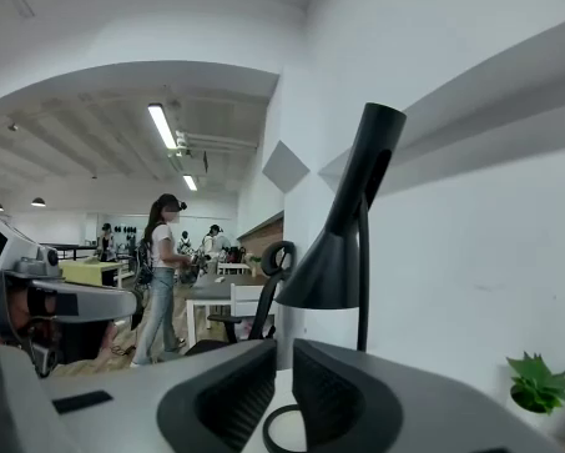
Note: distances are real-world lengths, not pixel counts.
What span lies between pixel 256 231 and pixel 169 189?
3.170 m

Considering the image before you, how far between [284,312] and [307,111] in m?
1.100

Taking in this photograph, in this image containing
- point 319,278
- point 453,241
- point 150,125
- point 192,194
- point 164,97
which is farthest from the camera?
point 192,194

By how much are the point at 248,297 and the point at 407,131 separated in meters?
1.226

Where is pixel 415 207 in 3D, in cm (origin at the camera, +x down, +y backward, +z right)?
(-6.6, -52.9, 42.1)

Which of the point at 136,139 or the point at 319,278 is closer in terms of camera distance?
the point at 319,278

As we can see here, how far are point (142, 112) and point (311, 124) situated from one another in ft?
10.102

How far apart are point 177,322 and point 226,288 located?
1.325m

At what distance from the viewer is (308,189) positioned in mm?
876

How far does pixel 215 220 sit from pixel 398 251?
4.504 metres

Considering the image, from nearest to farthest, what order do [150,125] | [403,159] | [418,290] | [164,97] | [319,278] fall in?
[319,278], [418,290], [403,159], [164,97], [150,125]

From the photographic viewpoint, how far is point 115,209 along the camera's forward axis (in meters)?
4.059

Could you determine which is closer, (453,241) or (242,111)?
(453,241)

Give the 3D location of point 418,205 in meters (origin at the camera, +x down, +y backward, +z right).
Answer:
(-0.074, -0.521, 0.425)

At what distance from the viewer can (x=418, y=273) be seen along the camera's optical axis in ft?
1.617

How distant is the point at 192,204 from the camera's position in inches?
178.03

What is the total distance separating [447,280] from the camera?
0.406 metres

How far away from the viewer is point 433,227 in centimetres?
46.8

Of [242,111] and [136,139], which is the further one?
[136,139]

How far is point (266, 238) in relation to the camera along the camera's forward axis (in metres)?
2.502

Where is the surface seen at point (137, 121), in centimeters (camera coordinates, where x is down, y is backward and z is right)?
(-185.3, -256.6, -244.2)

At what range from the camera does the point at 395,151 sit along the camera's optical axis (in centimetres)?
60.6

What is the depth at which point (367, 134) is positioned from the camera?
0.179 metres
